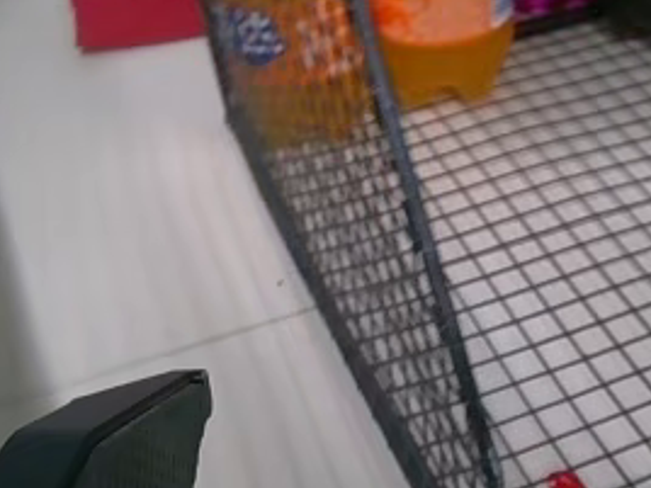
Looking through the camera, the surface at 229,367 is about 31.8 centimetres away.
From the lens, the surface at 569,224 is about 34.8 centimetres away.
In the real scene, the surface at 108,241 and the surface at 261,229 are separated by 5.9 centimetres, point to point.
